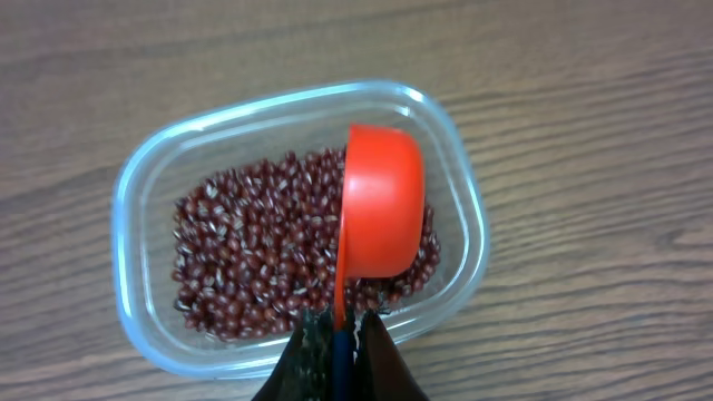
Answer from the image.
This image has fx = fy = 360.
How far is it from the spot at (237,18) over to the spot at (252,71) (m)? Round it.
0.05

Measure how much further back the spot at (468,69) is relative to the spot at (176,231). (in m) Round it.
0.07

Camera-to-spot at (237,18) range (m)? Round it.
0.27

